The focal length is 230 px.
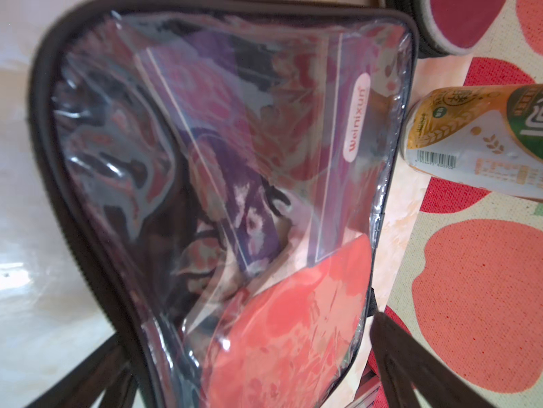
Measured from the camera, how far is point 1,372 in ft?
0.268

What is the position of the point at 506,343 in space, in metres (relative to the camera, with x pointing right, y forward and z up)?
(0.269, 0.284, -0.149)

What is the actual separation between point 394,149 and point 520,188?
0.259 ft

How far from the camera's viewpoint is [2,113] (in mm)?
64

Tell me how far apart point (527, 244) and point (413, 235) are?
112mm

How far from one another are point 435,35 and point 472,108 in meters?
0.062

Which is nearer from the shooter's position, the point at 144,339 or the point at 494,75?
the point at 144,339

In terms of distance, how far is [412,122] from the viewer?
187 millimetres

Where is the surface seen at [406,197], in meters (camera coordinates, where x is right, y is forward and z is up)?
(0.141, 0.250, 0.007)

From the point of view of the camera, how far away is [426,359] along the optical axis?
0.238 feet

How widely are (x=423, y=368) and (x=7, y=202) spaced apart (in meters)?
0.139

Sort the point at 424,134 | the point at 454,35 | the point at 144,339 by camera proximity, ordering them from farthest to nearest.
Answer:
the point at 424,134 > the point at 454,35 > the point at 144,339

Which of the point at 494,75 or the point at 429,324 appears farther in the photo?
the point at 429,324

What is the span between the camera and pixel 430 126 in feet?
0.581

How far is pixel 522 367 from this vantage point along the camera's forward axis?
10.81 inches

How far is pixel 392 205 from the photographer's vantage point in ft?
0.777

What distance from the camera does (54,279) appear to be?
8.3 centimetres

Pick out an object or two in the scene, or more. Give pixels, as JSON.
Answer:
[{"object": "clear black-edged case", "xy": [247, 212]}]
